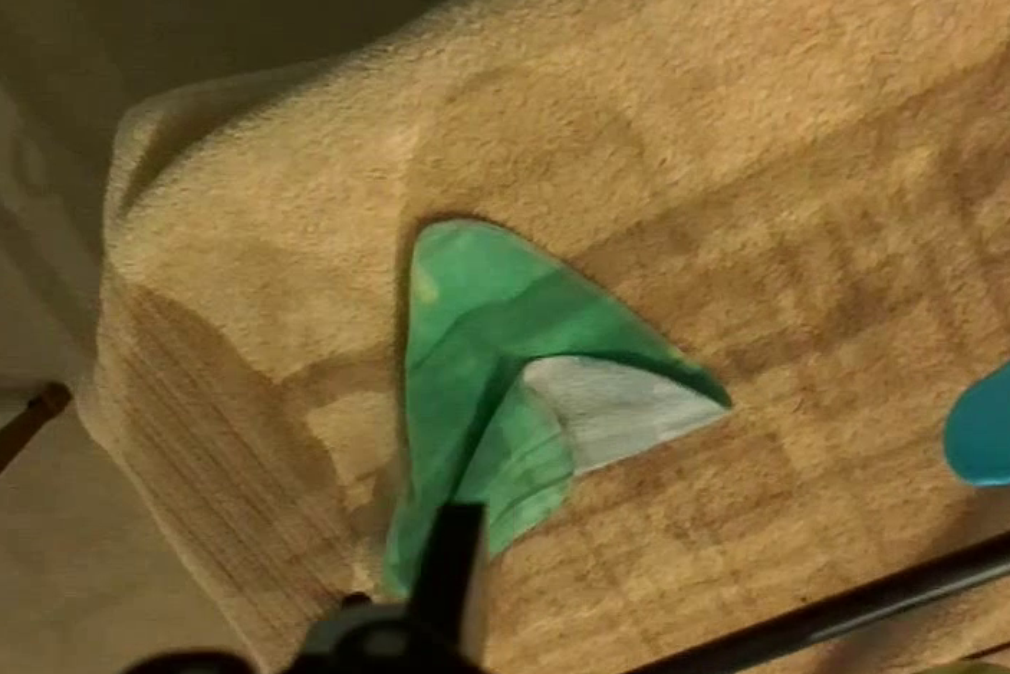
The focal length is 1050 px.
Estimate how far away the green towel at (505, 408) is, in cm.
49.9
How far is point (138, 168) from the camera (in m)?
0.48
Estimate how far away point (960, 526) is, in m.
0.52
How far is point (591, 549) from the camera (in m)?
0.54
